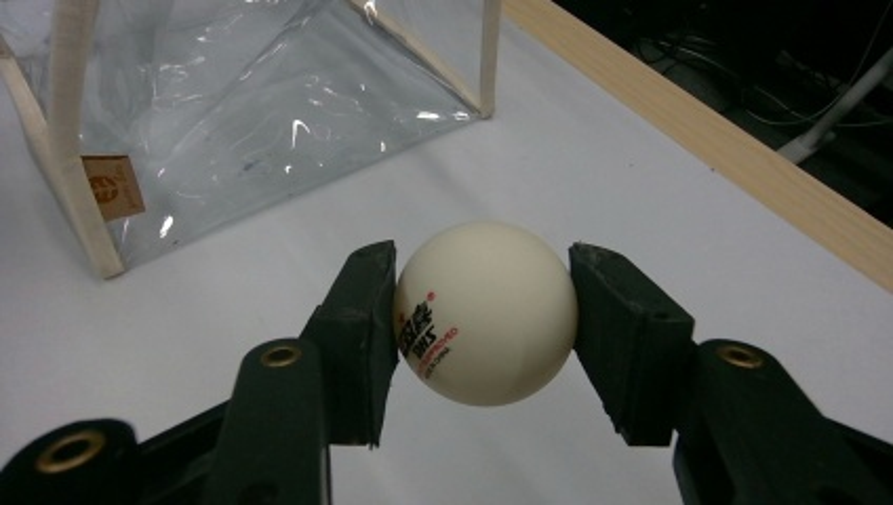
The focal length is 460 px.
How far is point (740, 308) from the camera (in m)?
0.251
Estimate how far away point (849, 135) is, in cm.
142.5
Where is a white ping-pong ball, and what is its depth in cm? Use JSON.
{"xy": [485, 312], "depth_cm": 7.3}
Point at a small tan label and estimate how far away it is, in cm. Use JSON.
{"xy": [112, 188], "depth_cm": 20.8}
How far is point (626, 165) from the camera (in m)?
0.309
